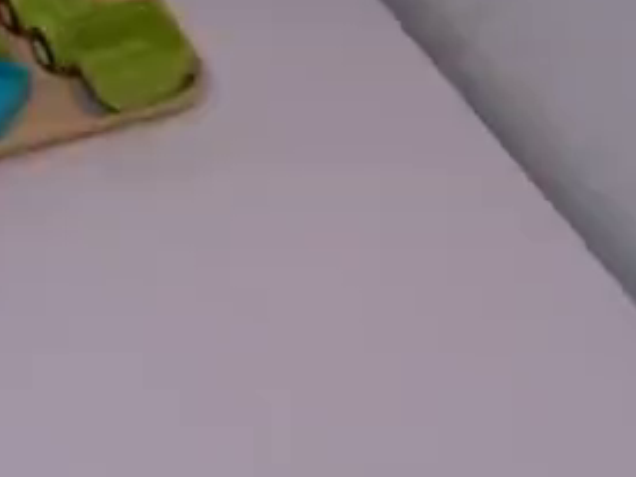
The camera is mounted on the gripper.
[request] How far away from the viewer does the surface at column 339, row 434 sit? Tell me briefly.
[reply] Around 17.3 in.
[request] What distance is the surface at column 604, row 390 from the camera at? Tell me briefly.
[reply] Looks like 18.5 in.
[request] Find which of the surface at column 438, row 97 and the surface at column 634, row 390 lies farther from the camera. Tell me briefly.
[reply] That's the surface at column 438, row 97.
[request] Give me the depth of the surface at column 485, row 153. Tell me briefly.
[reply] Roughly 22.8 in.
